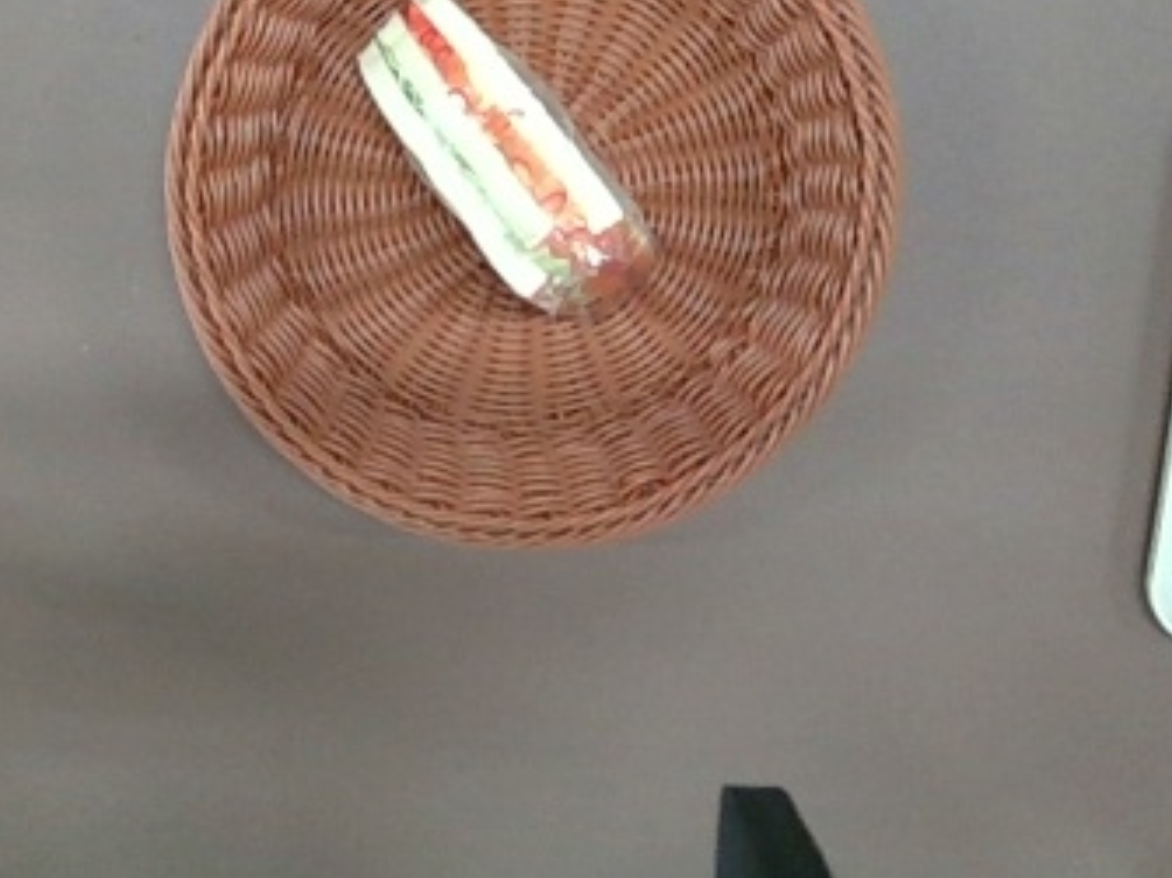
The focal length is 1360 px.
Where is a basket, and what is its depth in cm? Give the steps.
Location: (320, 334)
Endpoints: (166, 180), (897, 180)
Span in the image = 897 - 166 = 731 px
Actual span ≈ 29.2 cm
Depth = focal length × actual span / span in the image = 1360 × 29.2 / 731 = 54.3 cm
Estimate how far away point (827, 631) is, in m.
0.641
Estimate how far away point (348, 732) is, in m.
0.655
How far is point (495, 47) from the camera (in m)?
0.523
